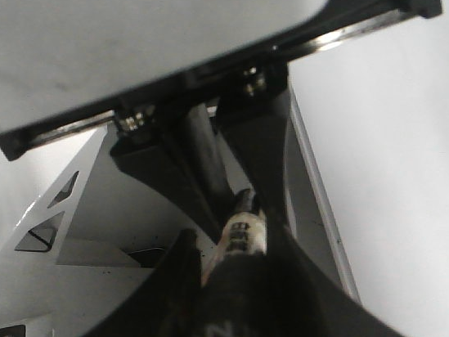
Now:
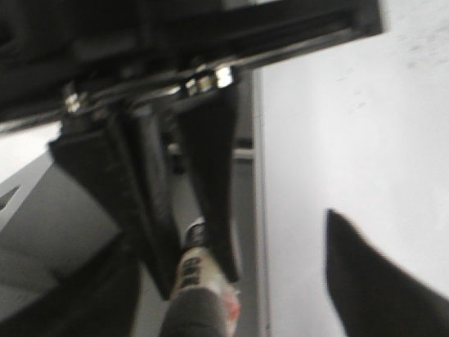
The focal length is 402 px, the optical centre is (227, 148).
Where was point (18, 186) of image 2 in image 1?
[77, 171]
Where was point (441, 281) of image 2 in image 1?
out of view
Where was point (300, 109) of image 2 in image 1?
hidden
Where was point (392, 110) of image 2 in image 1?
hidden
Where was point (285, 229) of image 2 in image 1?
[333, 150]
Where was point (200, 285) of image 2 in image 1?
moved
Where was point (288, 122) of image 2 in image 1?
hidden
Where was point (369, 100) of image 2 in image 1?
hidden
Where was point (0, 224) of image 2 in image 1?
[71, 209]
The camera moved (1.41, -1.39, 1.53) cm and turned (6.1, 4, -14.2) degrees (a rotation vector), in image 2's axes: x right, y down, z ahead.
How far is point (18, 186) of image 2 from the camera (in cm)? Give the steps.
In image 1: (77, 171)
Lens distortion: small
Without the rotation = (77, 171) rotated by (-6.1, -4, 14.2) degrees = (37, 173)
Parallax in x = 37 - 18 = 19 px
Pixels from centre = 37 - 227 = -190 px
Depth = (focal length × move right - pixels from centre × move ahead) / parallax = (402 × 1.41 - (-190) × 1.53) / 19 = (566.82 - (-290.7)) / 19 = 857.52 / 19 = 45.1 cm
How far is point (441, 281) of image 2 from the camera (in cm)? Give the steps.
In image 1: out of view, so can't triangulate
Depth ≈ 31.7 cm
